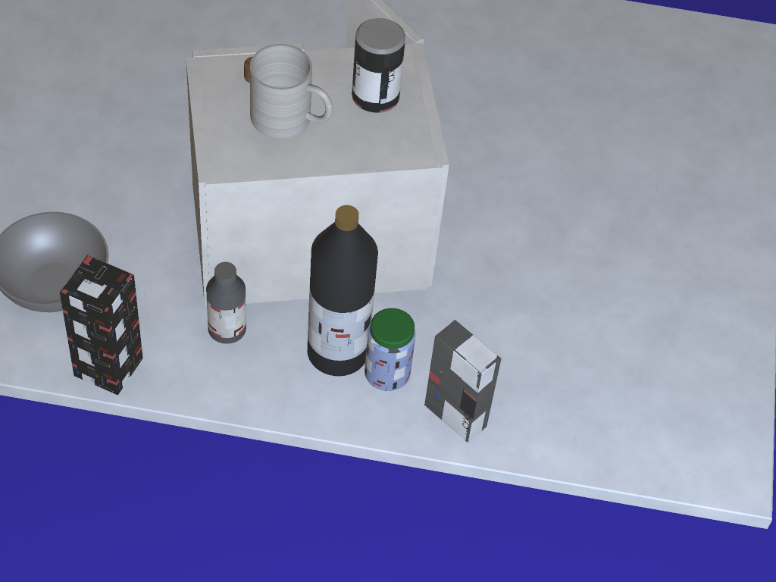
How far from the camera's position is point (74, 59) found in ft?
8.575

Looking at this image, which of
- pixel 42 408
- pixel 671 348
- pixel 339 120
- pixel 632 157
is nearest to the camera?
pixel 339 120

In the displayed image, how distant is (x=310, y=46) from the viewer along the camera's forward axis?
2664mm

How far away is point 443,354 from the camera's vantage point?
2141 millimetres

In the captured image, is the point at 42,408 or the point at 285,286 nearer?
the point at 285,286

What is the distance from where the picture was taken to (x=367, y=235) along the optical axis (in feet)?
6.917

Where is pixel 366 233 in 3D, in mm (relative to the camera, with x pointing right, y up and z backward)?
(-28, 74, -2108)

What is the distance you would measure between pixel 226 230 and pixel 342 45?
1.911 ft

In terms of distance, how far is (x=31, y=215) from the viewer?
7.695 feet

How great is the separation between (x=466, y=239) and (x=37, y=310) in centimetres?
64.3

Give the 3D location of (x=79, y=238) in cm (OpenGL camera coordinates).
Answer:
(-45.1, 7.7, -236.7)

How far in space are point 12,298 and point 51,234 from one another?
0.147 meters

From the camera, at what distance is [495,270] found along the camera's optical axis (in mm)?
2416

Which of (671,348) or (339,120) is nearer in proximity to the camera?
(339,120)

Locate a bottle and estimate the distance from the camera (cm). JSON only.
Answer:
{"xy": [226, 305], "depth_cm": 223.2}

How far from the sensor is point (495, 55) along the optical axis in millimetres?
2678

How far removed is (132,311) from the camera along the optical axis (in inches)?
85.54

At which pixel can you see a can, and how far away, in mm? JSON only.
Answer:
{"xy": [378, 65], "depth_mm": 2135}

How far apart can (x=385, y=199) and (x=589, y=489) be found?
0.484 metres
